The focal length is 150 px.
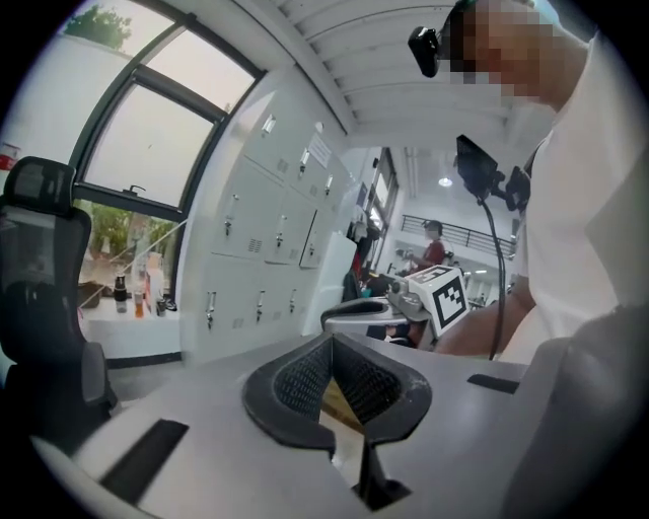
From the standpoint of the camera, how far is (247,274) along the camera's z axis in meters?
0.755

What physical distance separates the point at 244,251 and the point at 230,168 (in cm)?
39.3

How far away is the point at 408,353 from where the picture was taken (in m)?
0.075

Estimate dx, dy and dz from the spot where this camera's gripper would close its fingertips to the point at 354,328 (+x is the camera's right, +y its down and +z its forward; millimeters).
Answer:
(23, 32, 64)

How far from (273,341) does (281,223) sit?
2.841 ft

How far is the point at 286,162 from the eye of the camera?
2.468 feet

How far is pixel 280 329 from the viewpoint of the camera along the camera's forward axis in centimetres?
108.3

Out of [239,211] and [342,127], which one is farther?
[342,127]

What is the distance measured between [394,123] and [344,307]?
2257 mm

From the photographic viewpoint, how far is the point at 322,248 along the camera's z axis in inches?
50.05

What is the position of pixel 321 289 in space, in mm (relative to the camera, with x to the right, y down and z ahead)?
(-57, 277, 1352)

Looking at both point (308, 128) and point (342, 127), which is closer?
point (308, 128)

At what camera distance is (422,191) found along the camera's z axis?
18.677ft

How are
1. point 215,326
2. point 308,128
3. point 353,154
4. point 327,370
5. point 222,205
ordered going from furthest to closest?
point 353,154 → point 308,128 → point 215,326 → point 222,205 → point 327,370

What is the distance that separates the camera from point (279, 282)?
0.963m

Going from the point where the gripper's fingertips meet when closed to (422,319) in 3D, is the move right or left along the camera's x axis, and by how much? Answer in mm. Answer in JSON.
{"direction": "right", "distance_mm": 103}

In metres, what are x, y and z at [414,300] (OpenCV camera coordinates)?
(0.109, 0.054, 0.177)

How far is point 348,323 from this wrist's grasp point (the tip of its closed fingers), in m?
0.072

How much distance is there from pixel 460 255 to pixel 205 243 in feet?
24.713

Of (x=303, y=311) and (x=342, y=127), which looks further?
(x=342, y=127)

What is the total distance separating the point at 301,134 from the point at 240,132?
34.7 cm

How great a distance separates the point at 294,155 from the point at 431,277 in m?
0.924

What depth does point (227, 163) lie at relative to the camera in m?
0.570

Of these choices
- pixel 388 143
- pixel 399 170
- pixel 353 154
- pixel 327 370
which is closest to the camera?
pixel 327 370

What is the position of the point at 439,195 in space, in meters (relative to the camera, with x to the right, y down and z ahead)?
(4.628, -2.648, 5.313)

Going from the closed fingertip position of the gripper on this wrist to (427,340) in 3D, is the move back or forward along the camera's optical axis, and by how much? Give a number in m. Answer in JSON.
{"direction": "forward", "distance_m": 0.045}

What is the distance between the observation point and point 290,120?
66.8 centimetres
